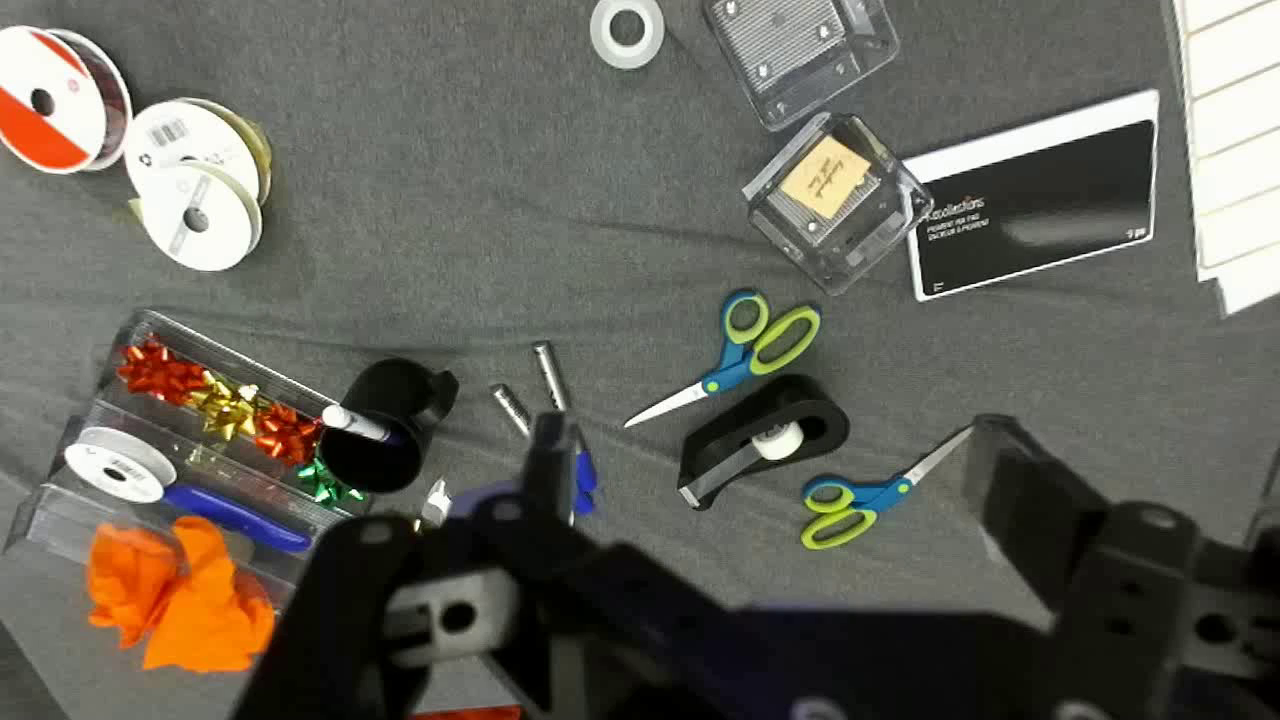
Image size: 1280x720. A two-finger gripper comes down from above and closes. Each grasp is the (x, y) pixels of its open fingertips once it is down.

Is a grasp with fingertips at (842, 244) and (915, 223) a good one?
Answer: No

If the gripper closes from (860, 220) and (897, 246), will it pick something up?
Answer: Yes

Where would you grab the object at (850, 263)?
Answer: [[865, 203], [891, 263]]

